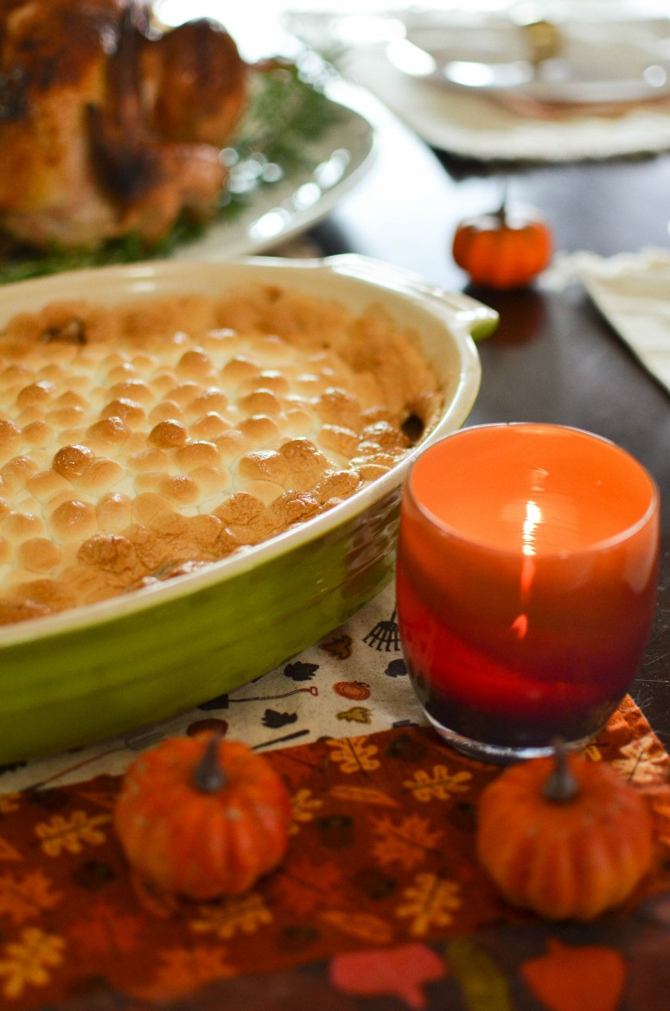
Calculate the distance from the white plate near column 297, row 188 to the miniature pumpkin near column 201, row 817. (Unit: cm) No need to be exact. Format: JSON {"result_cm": 57}
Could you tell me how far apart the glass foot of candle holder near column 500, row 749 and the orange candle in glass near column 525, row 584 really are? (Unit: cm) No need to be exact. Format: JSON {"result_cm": 7}
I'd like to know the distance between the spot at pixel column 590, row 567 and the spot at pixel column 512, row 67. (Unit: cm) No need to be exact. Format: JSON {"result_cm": 83}
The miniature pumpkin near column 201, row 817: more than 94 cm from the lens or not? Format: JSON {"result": false}
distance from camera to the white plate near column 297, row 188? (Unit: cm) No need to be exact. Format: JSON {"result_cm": 96}
